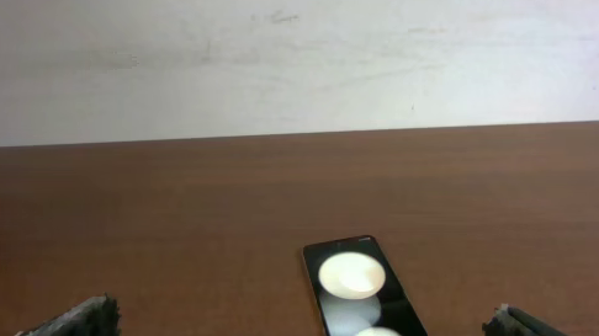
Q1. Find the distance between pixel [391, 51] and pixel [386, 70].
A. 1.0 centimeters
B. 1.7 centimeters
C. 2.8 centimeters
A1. C

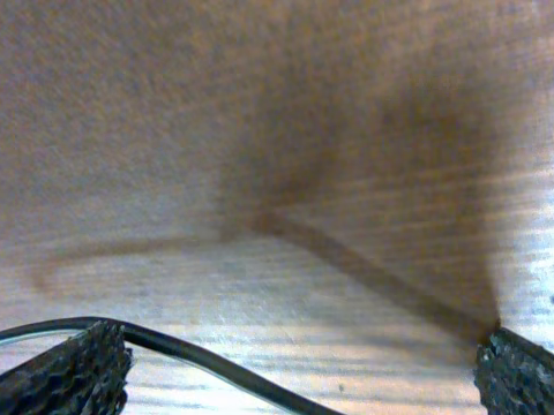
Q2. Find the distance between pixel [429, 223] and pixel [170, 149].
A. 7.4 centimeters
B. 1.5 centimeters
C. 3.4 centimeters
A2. A

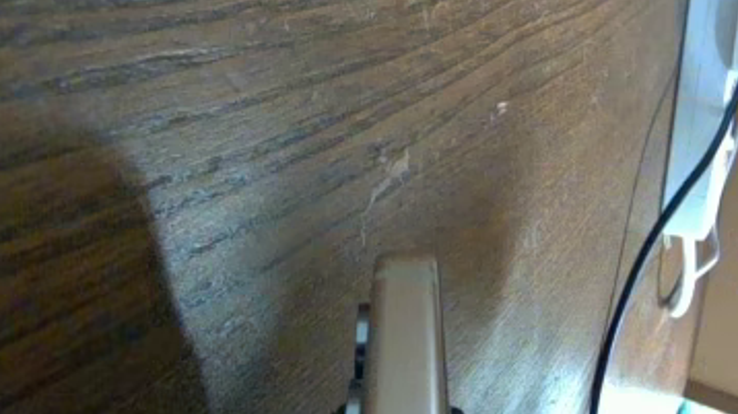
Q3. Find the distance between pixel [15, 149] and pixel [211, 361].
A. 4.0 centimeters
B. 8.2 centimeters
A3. A

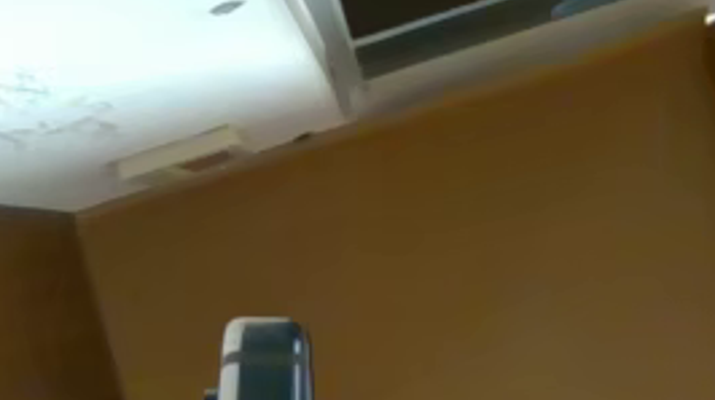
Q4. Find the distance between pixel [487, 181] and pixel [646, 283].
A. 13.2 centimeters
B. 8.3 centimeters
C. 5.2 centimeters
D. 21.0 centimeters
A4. D

